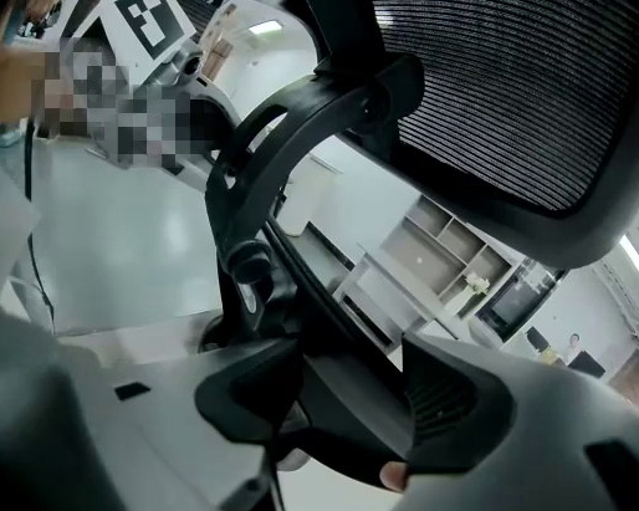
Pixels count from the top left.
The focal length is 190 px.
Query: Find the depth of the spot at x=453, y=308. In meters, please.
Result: 1.101 meters
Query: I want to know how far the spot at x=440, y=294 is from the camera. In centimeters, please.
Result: 125.5 centimeters
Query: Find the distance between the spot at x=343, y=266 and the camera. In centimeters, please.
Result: 191.4 centimeters
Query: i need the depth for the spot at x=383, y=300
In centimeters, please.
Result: 152.3 centimeters
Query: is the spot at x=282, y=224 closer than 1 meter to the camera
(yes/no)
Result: no
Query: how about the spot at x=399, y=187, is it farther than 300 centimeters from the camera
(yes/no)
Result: no
